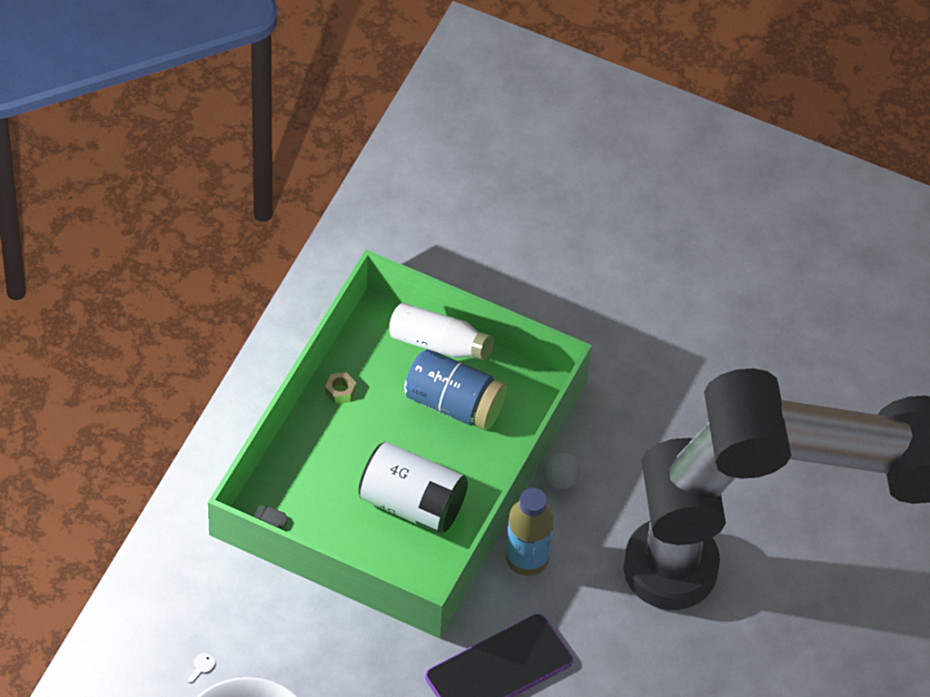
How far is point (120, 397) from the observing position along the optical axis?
532.1 cm

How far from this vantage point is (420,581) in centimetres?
435.4

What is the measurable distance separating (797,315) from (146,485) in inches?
43.23

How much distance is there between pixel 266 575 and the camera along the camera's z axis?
171.40 inches

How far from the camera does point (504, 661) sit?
14.087ft

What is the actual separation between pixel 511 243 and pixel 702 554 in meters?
0.507

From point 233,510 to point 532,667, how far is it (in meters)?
0.386

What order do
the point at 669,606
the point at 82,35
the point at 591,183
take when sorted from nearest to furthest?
the point at 669,606
the point at 591,183
the point at 82,35

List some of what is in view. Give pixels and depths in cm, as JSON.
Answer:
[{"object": "bottle", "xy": [529, 534], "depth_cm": 429.1}, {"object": "can", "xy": [412, 487], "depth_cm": 434.2}]

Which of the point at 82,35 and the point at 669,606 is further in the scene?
the point at 82,35

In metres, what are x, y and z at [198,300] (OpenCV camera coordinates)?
(-0.383, -0.069, 5.417)

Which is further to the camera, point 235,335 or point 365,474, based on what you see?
point 235,335

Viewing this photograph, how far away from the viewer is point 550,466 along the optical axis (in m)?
4.407

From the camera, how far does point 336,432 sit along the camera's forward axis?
4.462 meters

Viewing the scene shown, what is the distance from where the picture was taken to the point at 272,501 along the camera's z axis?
4406 millimetres

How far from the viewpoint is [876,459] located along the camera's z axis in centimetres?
415.3

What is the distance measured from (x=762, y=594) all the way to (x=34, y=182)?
5.260ft

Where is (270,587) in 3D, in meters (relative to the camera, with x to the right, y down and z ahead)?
(-0.225, 0.276, 4.345)
